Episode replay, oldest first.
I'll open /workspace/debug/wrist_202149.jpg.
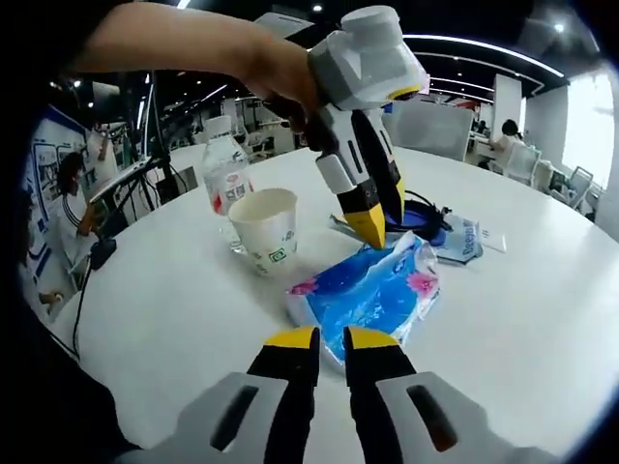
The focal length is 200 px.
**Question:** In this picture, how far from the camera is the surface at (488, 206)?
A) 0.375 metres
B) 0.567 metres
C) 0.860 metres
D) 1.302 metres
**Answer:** A

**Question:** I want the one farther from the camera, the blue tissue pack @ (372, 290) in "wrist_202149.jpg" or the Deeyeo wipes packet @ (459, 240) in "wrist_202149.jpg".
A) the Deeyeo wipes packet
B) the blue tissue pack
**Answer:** A

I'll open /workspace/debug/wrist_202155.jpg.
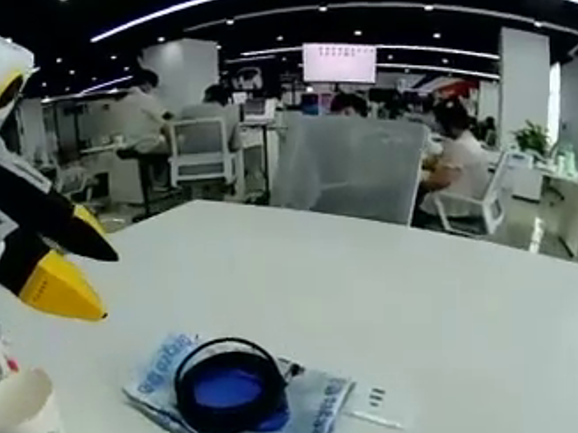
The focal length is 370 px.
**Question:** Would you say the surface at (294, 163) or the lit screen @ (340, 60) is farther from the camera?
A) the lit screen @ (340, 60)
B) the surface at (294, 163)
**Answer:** A

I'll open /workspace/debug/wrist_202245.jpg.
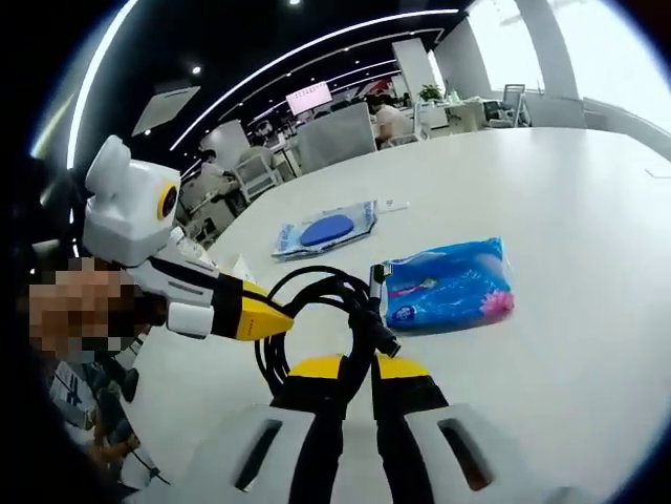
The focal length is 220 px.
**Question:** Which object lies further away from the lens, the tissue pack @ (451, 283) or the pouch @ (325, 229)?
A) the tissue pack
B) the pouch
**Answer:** B

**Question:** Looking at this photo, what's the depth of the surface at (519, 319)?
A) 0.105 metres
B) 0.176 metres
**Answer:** B

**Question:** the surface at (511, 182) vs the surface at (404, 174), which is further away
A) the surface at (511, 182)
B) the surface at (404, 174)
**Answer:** B

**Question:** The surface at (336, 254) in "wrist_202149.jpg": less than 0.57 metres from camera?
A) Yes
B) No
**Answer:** A

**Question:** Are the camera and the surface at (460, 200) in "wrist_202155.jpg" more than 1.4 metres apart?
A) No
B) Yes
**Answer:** B

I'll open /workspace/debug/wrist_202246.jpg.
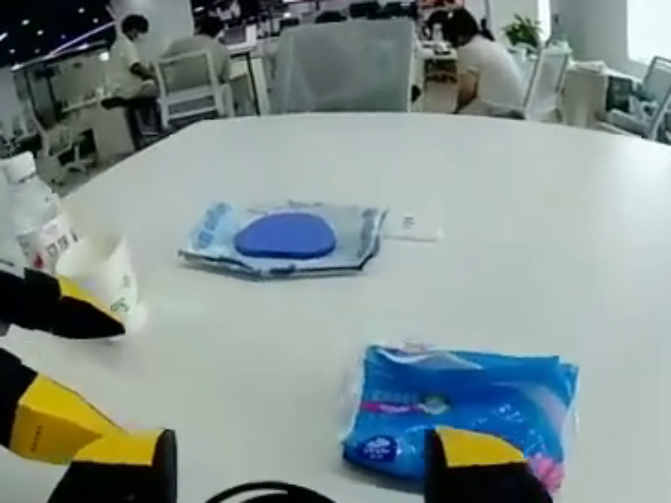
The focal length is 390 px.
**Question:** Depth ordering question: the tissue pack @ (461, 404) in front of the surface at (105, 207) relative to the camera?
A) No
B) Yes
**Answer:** B

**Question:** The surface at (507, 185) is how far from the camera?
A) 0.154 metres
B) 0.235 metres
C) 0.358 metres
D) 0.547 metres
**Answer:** D

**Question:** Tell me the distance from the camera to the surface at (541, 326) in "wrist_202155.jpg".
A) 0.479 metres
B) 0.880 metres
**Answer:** A

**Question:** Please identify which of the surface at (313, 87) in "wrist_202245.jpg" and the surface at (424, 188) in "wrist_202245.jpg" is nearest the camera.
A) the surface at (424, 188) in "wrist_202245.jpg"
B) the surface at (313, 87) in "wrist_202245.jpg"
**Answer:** A

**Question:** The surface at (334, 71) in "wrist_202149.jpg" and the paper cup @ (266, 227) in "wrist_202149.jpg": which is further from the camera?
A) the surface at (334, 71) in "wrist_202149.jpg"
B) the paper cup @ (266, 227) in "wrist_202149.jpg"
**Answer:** B

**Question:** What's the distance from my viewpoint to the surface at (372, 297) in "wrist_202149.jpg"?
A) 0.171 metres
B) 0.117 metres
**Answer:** A

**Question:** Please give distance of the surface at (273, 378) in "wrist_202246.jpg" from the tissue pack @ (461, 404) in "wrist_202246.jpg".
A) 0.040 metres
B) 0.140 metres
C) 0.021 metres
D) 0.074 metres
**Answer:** B

